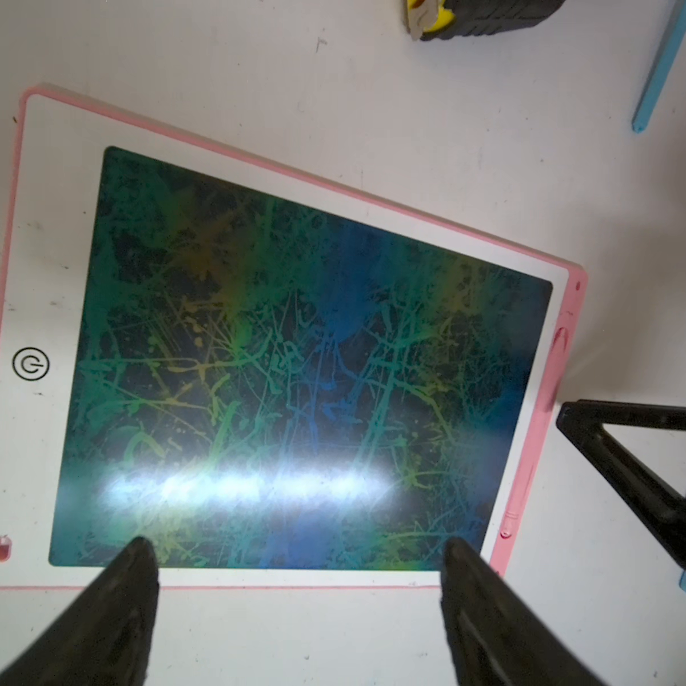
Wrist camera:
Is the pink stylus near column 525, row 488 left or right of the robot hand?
right

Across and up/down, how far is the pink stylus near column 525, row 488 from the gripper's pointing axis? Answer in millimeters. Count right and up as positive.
142, -97

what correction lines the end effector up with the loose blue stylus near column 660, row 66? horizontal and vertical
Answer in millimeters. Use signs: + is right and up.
206, 120

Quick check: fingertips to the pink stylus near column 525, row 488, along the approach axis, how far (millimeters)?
112

